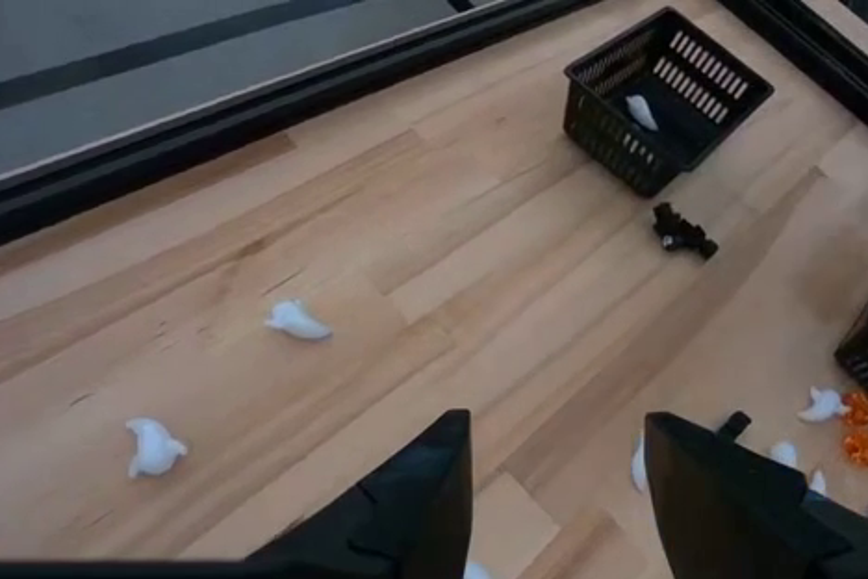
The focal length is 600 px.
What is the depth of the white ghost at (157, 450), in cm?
27.7
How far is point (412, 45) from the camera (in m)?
0.433
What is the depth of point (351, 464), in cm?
29.8
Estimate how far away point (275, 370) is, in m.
0.309
